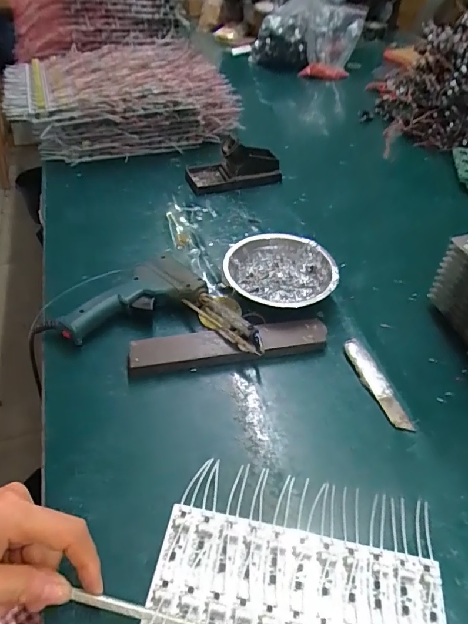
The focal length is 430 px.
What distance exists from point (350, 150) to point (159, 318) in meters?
0.533

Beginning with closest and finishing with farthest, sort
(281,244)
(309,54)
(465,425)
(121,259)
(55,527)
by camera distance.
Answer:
(55,527), (465,425), (281,244), (121,259), (309,54)

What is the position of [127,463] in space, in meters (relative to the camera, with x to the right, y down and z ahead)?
(-0.088, 0.126, 0.356)

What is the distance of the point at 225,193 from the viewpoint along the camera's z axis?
0.677 metres

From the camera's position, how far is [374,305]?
0.498 m

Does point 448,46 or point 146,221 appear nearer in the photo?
point 146,221

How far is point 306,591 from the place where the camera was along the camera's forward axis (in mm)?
293

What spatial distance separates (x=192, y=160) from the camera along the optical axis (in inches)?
29.25

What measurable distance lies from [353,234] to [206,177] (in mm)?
250

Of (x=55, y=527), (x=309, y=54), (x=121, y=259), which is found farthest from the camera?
(x=309, y=54)

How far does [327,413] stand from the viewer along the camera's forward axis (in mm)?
397

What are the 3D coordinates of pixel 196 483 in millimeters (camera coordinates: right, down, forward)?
(-30, 134, 337)

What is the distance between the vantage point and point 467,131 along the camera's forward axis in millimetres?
770

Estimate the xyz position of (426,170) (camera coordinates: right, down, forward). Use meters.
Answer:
(0.332, -0.244, 0.740)

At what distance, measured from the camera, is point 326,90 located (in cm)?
103.9

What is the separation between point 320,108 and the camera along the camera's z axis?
1.069 meters

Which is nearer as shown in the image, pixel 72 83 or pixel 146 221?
pixel 146 221

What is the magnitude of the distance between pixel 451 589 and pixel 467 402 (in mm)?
170

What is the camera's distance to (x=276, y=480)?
1.147 feet

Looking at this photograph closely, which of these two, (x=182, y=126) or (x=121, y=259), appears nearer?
(x=121, y=259)

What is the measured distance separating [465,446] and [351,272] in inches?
9.63

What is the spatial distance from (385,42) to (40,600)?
4.950ft

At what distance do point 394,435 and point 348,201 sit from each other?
0.417 meters
